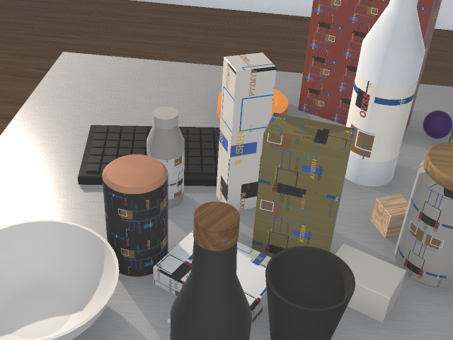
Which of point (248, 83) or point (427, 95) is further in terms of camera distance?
point (427, 95)

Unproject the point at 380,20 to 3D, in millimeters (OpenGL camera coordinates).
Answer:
(183, 178, -727)

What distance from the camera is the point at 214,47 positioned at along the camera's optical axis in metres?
3.164

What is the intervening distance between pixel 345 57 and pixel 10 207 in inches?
20.05

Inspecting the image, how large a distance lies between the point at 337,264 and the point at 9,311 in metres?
0.328

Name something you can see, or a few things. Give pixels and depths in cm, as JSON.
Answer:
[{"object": "cup", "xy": [306, 288], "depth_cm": 61.4}, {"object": "box", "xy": [372, 282], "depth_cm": 62.5}]

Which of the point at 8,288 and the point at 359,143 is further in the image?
the point at 359,143

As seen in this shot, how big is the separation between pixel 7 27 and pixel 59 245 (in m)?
2.879

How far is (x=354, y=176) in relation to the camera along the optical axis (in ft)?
2.706

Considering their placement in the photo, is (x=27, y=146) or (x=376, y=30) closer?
(x=376, y=30)

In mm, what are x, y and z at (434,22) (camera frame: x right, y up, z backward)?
(291, 206, -855)

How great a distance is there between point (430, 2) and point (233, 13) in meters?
2.856

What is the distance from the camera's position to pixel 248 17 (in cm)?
352.8

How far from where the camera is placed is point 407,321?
63.4 centimetres

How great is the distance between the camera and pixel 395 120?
767 mm

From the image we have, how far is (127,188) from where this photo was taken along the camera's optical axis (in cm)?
59.4

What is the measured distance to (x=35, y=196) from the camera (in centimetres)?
76.9

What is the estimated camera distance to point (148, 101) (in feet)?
3.222
